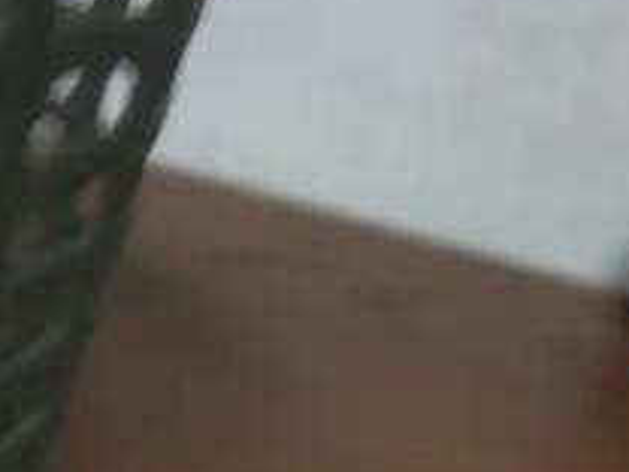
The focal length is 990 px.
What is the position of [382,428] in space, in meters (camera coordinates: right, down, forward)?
(0.031, 0.087, 0.441)

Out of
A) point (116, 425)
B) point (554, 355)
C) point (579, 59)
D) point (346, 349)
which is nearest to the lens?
point (116, 425)

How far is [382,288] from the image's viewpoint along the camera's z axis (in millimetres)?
562

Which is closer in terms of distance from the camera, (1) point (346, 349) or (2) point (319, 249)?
(1) point (346, 349)

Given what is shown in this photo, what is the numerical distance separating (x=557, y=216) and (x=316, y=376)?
23.9cm

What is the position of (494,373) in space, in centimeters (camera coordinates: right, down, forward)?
(9.5, 7.3, 50.9)

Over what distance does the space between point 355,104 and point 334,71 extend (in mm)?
24

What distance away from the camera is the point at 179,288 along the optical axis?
1.661ft

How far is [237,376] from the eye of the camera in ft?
1.476

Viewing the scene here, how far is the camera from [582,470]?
0.448 m

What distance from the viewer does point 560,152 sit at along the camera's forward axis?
608mm

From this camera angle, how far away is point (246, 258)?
551mm

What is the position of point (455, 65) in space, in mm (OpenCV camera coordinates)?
(85, -102, 591)

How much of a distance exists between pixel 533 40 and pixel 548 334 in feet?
0.571

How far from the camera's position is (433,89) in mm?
598

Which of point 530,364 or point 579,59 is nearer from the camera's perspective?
point 530,364

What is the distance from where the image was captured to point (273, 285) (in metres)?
0.534

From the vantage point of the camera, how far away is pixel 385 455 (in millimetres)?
425

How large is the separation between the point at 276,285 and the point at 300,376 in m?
0.082

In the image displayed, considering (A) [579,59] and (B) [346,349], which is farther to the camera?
(A) [579,59]

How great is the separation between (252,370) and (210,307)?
0.053m

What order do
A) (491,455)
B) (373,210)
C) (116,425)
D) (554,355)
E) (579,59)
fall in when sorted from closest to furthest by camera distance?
(116,425), (491,455), (554,355), (579,59), (373,210)

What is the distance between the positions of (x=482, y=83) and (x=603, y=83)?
7.4 cm
